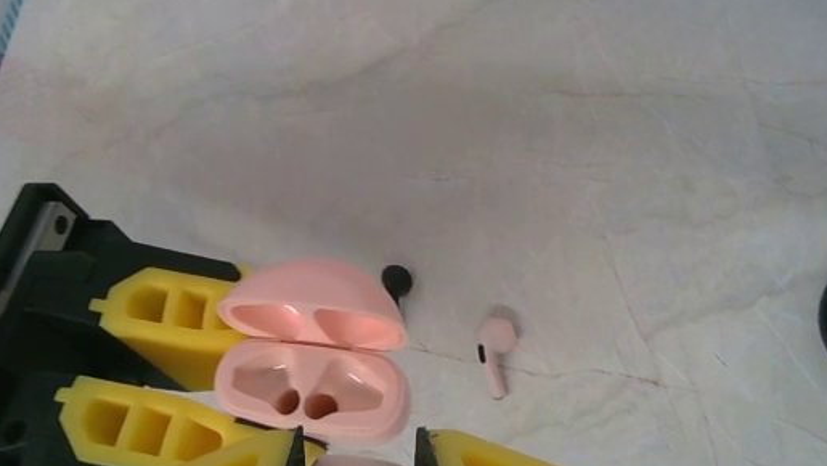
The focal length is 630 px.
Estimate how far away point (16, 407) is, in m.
0.155
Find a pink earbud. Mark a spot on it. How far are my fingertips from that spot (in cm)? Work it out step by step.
Where the fingertips would meet: at (360, 463), depth ≈ 9.3 cm
Pink earbud: at (495, 336), depth ≈ 26.3 cm
Forward = object depth − fingertip depth = 26.3 − 9.3 = 17.0 cm
Right of the fingertips ≈ 5.9 cm
Down from the fingertips ≈ 1.1 cm
Total distance = √(forward² + right² + down²) = √(17.0² + 5.9² + 1.1²) = 18.0 cm
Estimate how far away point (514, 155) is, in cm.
28.2
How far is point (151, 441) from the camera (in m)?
0.152
